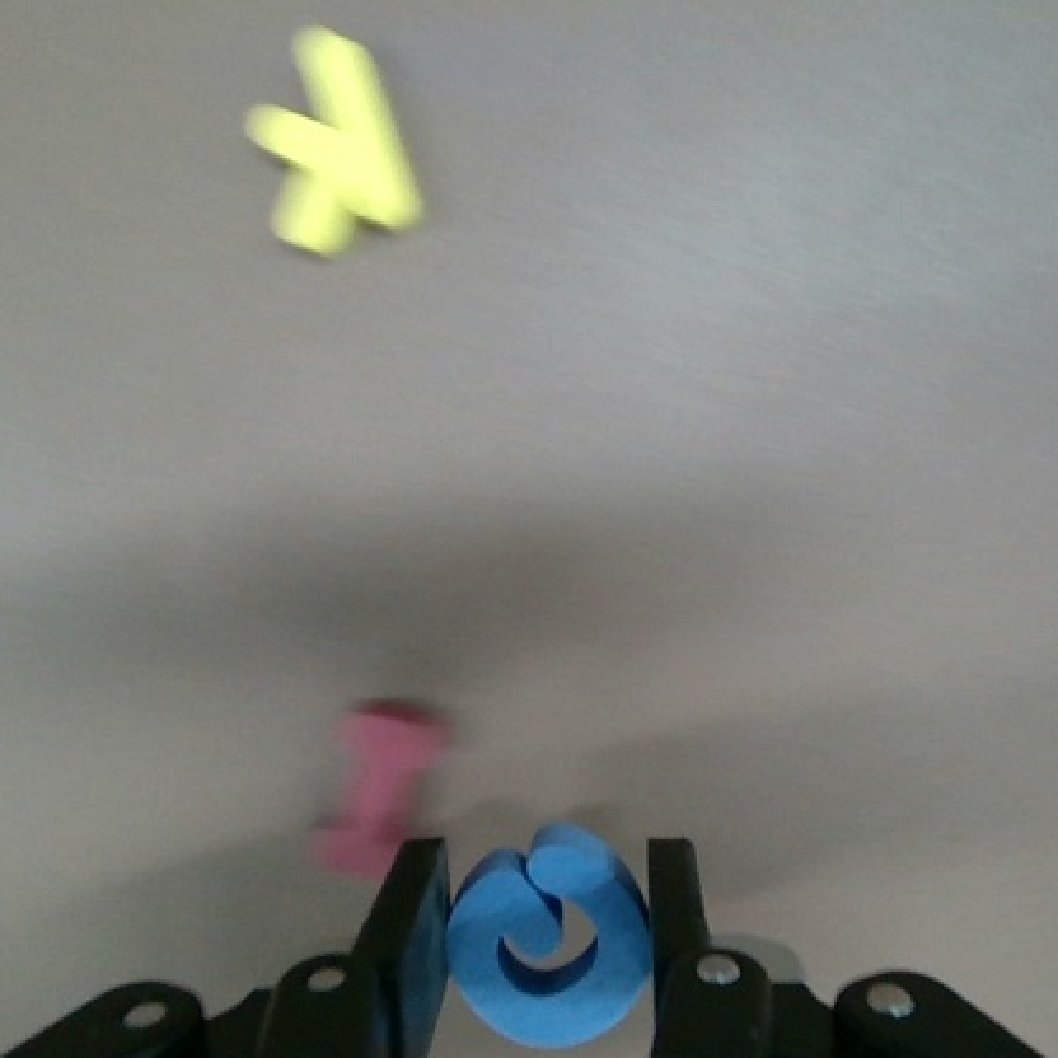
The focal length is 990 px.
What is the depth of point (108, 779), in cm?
18.1
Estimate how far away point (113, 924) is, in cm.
18.4
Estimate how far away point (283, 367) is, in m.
0.172
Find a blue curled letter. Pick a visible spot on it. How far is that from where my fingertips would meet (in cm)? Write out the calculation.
Where the fingertips would meet: pixel (546, 886), depth: about 16.4 cm
Blue curled letter: pixel (545, 1008), depth: about 14.3 cm
Ahead = object depth - fingertip depth = 14.3 - 16.4 = -2.1 cm
Right of the fingertips: about 0.1 cm
Down from the fingertips: about 1.1 cm
Straight-line distance = sqrt(ahead^2 + right^2 + down^2) = sqrt((-2.1)^2 + 0.1^2 + 1.1^2) = 2.4 cm
